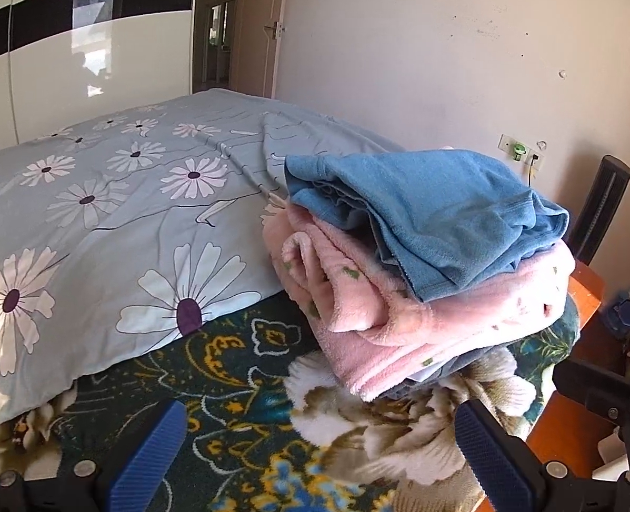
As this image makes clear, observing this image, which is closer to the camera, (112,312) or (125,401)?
(125,401)

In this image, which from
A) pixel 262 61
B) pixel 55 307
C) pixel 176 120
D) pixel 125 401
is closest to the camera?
pixel 125 401

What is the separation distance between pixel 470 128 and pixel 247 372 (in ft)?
5.868

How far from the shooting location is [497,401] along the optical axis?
270 mm

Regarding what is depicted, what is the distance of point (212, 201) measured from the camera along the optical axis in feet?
1.622

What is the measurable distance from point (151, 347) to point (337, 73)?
7.900 ft

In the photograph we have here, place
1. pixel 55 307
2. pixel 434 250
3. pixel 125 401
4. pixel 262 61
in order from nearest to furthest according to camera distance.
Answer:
pixel 434 250, pixel 125 401, pixel 55 307, pixel 262 61

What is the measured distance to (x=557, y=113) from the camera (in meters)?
1.147

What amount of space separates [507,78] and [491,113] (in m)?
0.234

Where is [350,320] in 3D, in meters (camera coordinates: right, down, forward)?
(0.023, 0.041, 0.205)

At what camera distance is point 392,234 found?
0.206 meters

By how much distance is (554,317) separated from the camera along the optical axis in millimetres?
283

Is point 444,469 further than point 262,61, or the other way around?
point 262,61

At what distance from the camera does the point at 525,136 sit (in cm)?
133.2

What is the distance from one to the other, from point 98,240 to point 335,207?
0.345 meters

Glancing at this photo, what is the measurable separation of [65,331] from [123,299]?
0.078m

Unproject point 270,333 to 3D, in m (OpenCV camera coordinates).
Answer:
(-0.044, 0.077, 0.314)

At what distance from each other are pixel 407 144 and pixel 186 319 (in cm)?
194.1

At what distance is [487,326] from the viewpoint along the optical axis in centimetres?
22.6

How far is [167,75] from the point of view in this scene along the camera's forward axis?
1496mm

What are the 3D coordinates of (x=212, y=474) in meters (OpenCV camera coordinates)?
(-0.080, 0.163, 0.196)

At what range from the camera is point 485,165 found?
311mm

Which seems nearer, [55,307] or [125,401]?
[125,401]
